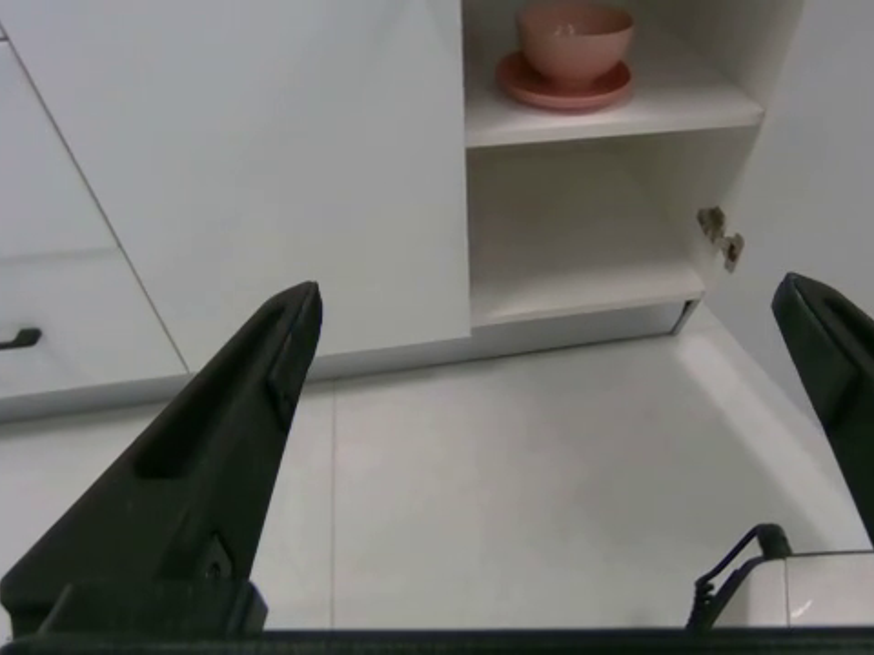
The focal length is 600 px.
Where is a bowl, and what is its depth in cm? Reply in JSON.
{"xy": [587, 53], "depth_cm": 69.6}
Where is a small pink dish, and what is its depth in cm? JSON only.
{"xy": [525, 84], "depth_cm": 71.8}
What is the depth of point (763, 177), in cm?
74.8
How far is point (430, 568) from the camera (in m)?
0.732
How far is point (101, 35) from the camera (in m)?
0.505
